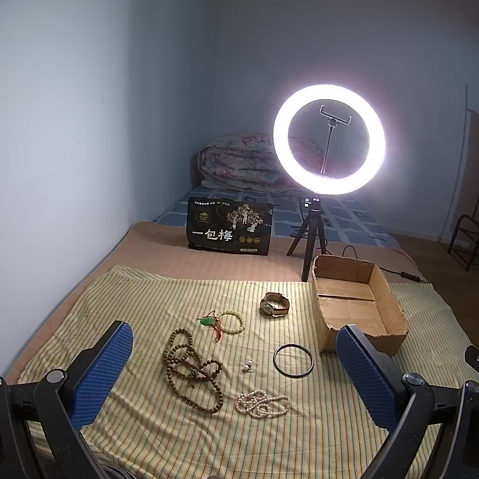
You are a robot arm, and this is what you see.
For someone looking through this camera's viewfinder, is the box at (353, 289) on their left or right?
Right.
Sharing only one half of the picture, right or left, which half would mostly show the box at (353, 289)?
Right.
